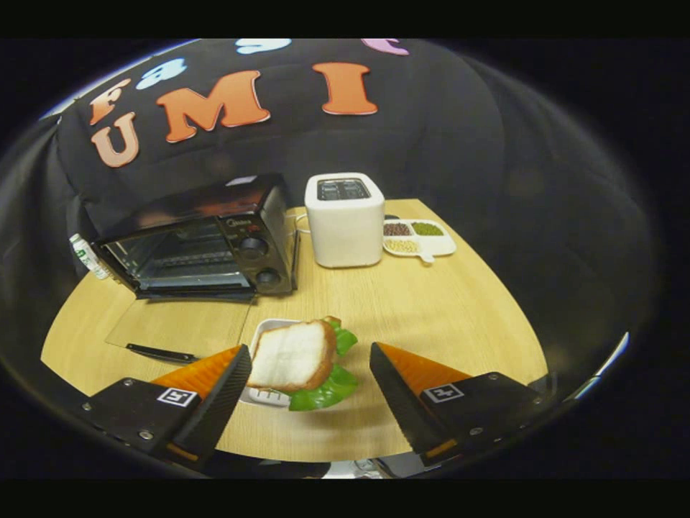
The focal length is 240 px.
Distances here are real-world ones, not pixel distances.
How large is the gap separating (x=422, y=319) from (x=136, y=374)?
1.541 feet

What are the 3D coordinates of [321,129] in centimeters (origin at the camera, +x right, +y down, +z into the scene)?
(-5.6, -47.0, 64.0)

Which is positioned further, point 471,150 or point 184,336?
point 471,150

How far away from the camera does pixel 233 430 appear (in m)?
0.180

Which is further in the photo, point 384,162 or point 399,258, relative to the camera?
point 384,162

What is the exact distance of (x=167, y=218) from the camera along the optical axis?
26.9 centimetres

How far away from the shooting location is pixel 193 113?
51.0 cm

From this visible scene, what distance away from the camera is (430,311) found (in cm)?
32.7

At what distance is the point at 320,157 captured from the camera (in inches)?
27.95

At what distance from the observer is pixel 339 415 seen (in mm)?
207

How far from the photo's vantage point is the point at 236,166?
0.695 metres

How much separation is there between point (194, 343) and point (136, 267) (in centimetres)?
25.1

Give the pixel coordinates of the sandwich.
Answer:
(297, 357)

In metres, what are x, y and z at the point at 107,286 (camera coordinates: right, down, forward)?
(-0.670, 0.083, 0.407)

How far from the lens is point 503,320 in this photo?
0.294 metres

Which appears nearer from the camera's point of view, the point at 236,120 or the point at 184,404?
the point at 184,404

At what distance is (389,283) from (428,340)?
13.0 centimetres

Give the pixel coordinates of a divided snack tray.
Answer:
[418, 237]

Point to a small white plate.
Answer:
(268, 395)

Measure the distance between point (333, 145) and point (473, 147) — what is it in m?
0.516

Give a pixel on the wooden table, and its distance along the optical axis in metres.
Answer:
(418, 310), 0.331 metres
